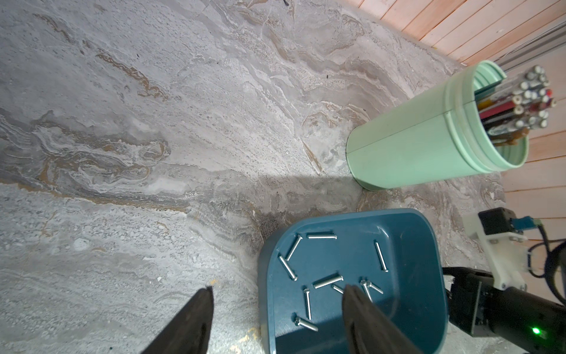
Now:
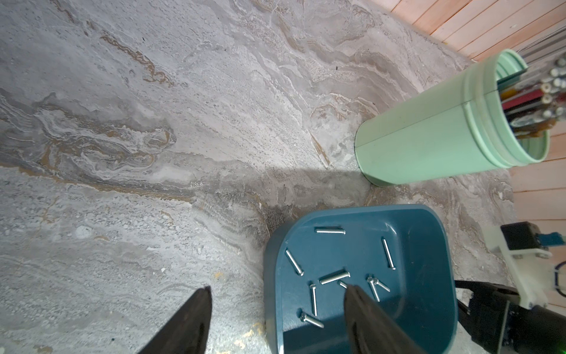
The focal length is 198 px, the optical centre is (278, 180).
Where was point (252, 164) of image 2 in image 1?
[245, 173]
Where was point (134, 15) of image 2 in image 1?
[128, 33]
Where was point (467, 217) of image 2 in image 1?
[459, 218]
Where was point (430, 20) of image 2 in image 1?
[419, 27]
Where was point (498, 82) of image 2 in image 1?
[475, 93]
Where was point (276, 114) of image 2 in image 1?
[268, 123]
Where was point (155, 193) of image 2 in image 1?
[151, 204]
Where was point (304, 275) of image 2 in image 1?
[298, 280]
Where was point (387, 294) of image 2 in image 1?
[380, 296]
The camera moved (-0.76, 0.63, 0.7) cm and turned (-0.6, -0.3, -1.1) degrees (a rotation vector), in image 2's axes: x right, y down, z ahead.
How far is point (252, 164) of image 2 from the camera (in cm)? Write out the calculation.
Same point in image 1: (245, 173)
Lens distortion: small
Without the rotation = (245, 173) rotated by (0.6, 0.3, 1.1) degrees = (246, 170)
Parallax in x = 246 − 252 = -6 px, too small to triangulate
Estimated depth ≈ 23.1 cm
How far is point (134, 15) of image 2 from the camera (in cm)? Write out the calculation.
Same point in image 1: (128, 33)
Lens distortion: small, but non-square pixels can throw off triangulation
Estimated depth ≈ 20.1 cm
